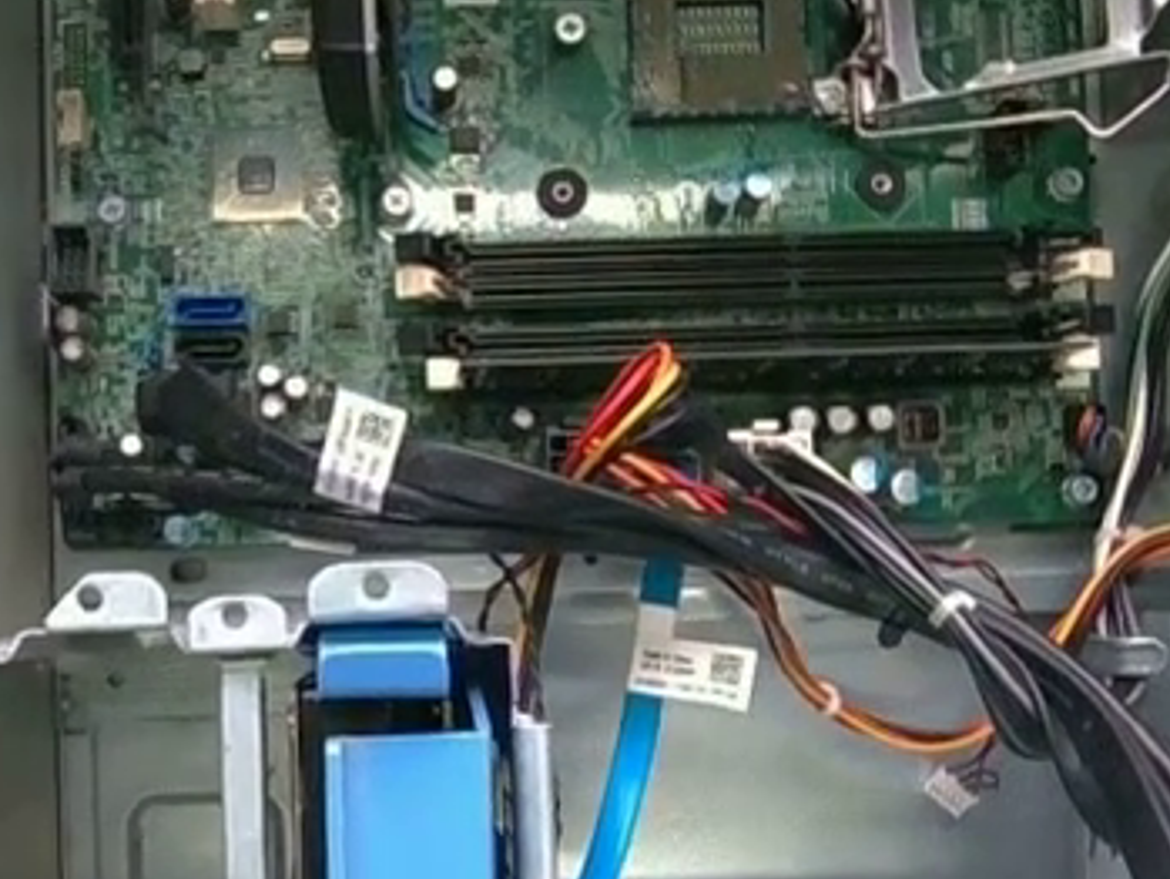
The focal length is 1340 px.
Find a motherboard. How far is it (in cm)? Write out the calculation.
Location: (447, 62)
Edges: (51, 145), (1087, 145)
Apparent size = 1087 - 51 = 1036 px
True size ≈ 24.1 cm
Distance = focal length × true size / apparent size = 1340 × 24.1 / 1036 = 31.2 cm
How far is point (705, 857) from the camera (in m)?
0.324
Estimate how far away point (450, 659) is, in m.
0.171
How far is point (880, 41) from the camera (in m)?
0.305
